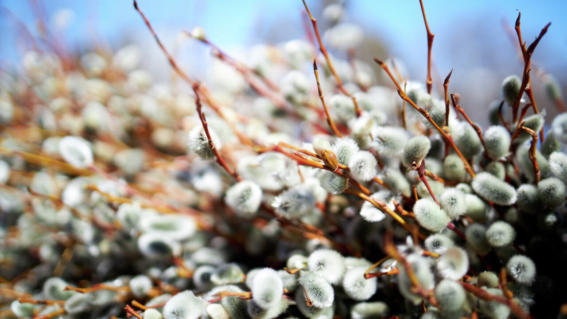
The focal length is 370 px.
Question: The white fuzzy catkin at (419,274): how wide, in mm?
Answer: 19 mm

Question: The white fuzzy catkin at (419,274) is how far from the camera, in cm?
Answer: 18.4 cm

